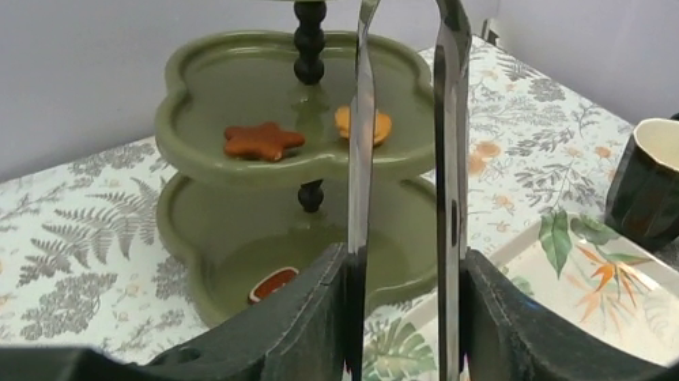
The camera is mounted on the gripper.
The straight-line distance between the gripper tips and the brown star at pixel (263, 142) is twenty-one centimetres.
